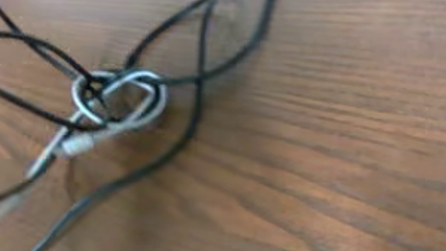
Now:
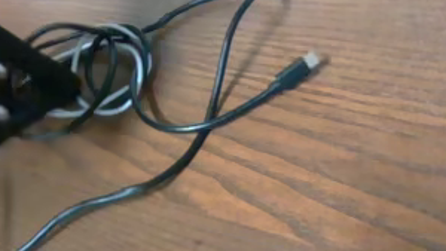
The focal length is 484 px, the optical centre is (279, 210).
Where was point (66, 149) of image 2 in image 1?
[87, 168]
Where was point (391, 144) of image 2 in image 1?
[407, 161]
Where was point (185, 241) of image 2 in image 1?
out of view
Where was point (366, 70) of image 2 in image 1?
[381, 88]
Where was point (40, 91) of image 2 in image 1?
moved
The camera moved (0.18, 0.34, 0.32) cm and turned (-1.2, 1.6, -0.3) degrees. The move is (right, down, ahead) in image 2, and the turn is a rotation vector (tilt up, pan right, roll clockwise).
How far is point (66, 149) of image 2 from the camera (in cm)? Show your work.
Match in image 1: (87, 168)
Lens distortion: small
With the camera's turn undone = (87, 168) rotated by (1.2, -1.6, 0.3) degrees = (71, 156)
Shift in y = 156 - 149 = 7 px, too small to triangulate
Estimated depth ≈ 32.4 cm
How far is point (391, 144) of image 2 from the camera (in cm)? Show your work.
Match in image 1: (407, 161)
Lens distortion: small
With the camera's turn undone = (407, 161) rotated by (1.2, -1.6, 0.3) degrees = (393, 152)
Shift in y = 152 - 144 = 8 px, too small to triangulate
Estimated depth ≈ 24.1 cm
